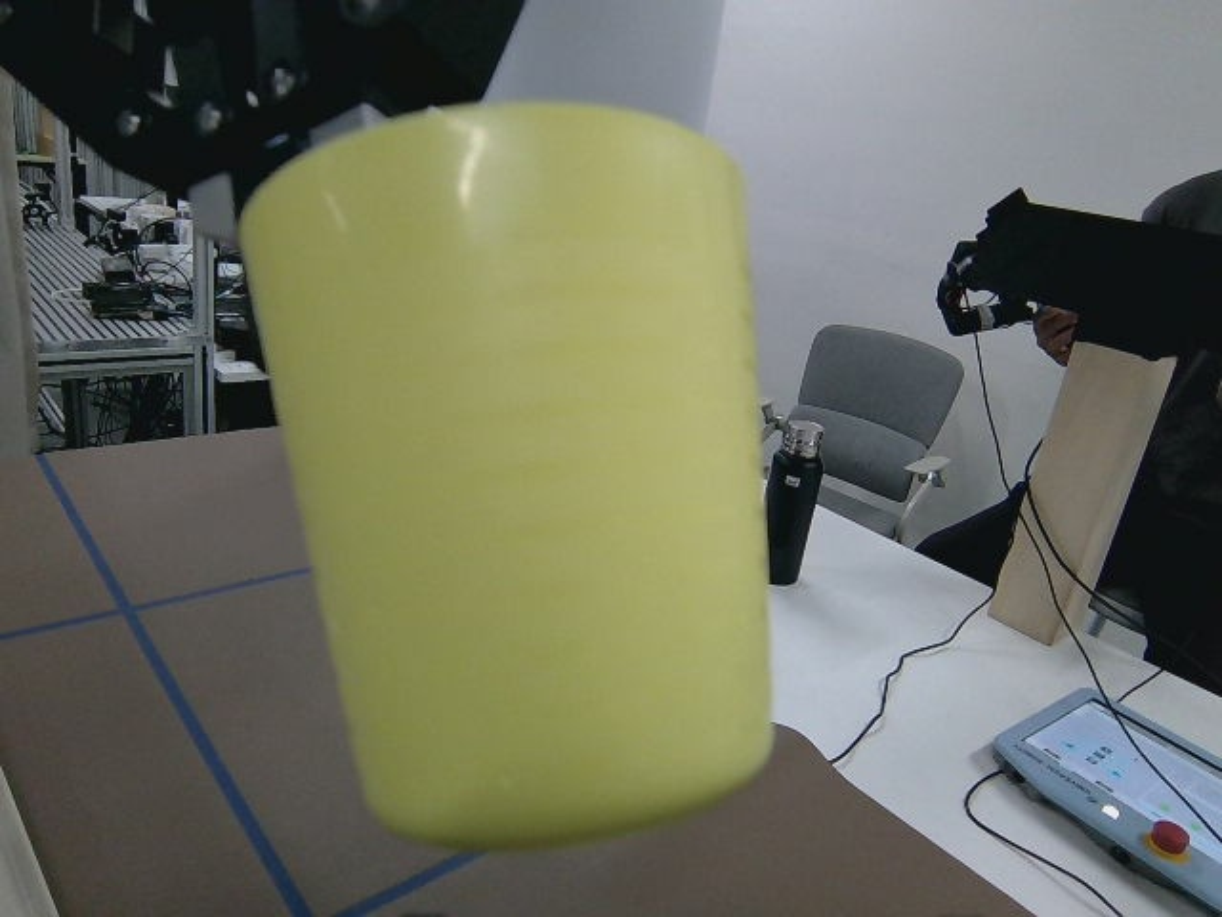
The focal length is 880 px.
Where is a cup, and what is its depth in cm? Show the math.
Location: (503, 291)
Edges: (468, 108), (623, 829)
Size in pixels = √((623 - 468)² + (829 - 108)²) = 737 px
Physical size ≈ 9.4 cm
Distance = focal length × physical size / size in pixels = 880 × 9.4 / 737 = 11.2 cm
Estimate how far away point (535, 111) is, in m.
0.11
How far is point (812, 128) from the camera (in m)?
2.79
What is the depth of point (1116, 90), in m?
2.14
